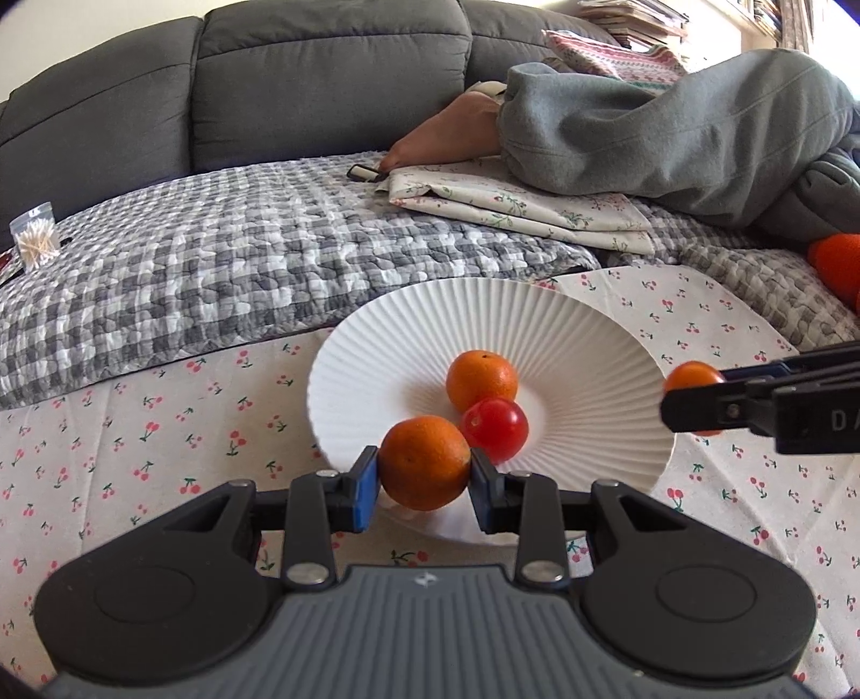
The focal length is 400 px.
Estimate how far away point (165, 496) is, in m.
0.195
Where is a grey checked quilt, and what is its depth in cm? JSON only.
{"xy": [215, 269], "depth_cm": 30.2}
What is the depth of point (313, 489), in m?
0.094
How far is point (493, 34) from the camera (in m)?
0.693
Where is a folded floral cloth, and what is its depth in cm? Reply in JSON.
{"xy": [515, 209], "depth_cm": 38.0}
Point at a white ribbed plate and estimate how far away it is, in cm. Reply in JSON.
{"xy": [590, 344], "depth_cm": 26.4}
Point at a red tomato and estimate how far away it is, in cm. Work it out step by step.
Location: (494, 429)
Edges: (474, 404), (518, 451)
Size in pixels = sqrt((518 - 474)^2 + (451 - 404)^2) = 64 px
Actual size: about 3.5 cm
Depth = focal length * actual size / size in pixels = 400 * 3.5 / 64 = 21.9 cm
